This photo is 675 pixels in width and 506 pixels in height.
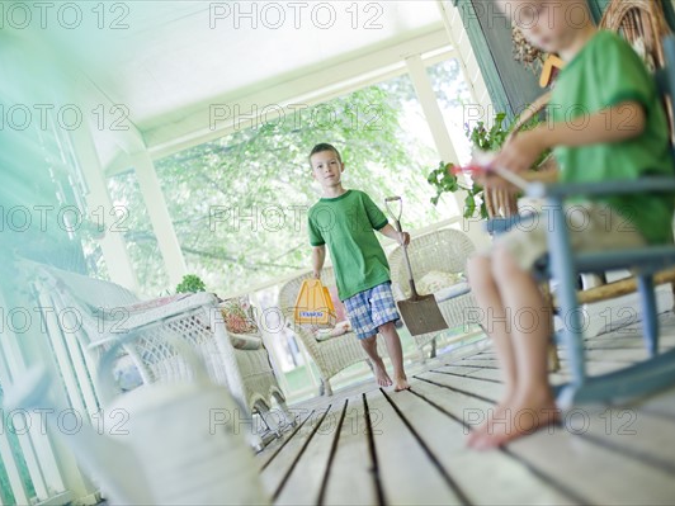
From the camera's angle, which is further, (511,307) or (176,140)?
(176,140)

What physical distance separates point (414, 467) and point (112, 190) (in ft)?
21.3

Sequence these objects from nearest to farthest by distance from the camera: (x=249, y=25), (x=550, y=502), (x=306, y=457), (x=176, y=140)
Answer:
(x=550, y=502) → (x=306, y=457) → (x=249, y=25) → (x=176, y=140)

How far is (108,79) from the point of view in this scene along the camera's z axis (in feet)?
18.1

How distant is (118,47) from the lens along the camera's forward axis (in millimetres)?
5092

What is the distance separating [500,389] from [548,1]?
1158mm

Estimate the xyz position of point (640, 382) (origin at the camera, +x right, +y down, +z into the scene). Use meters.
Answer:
(0.52, 0.22, 1.14)

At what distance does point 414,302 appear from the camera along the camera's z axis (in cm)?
354

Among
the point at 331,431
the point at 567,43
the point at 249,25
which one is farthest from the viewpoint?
the point at 249,25

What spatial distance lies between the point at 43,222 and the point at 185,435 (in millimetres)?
2667

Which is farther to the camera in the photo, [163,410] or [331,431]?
[331,431]

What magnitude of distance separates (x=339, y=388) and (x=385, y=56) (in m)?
3.40

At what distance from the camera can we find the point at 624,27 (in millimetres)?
2101

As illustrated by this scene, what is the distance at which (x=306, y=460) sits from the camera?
75.5 inches

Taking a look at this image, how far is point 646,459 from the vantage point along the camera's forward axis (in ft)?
3.00

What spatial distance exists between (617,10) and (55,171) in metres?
3.07

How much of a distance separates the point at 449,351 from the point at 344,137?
326 cm

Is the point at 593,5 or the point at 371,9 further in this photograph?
the point at 371,9

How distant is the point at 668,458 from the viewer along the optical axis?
889 mm

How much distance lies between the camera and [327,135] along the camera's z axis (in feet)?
26.3

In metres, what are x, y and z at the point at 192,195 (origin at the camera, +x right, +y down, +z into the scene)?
(-1.78, -0.70, 8.12)

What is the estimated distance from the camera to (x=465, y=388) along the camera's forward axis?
2.30 metres

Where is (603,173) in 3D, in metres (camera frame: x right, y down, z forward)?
(0.47, -0.14, 1.17)
